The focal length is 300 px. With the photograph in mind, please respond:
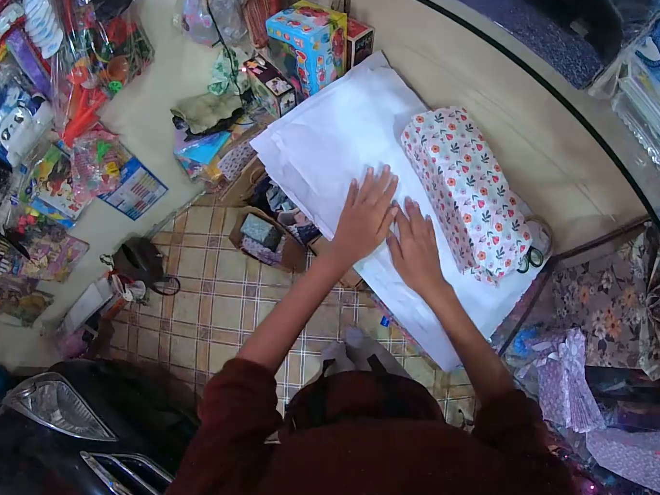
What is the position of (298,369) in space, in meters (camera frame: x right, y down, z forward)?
(-0.159, 0.602, 1.378)

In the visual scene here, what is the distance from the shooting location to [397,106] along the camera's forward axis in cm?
52.2

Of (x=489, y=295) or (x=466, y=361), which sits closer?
(x=466, y=361)

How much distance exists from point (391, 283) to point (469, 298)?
0.517ft

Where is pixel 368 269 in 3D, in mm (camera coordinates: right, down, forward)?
(63, 35, 479)

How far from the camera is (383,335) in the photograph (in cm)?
145.1

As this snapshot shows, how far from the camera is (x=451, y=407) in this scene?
1303 millimetres

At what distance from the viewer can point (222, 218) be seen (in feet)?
5.17

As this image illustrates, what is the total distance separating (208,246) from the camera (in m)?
1.55

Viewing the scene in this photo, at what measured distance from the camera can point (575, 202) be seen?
38.2 cm

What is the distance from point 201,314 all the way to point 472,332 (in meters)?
1.40

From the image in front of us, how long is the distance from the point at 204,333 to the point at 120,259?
621 millimetres

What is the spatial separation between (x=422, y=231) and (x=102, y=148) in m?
1.15

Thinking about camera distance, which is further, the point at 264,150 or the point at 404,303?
the point at 264,150

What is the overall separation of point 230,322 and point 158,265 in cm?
55.5

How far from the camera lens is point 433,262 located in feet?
1.46

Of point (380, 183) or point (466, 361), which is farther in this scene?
point (380, 183)

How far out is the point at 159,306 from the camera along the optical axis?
4.719 ft

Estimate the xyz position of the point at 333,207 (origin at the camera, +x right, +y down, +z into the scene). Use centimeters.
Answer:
(0.7, -6.8, 49.9)

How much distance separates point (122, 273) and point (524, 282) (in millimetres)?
1746

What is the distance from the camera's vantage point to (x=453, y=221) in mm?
435
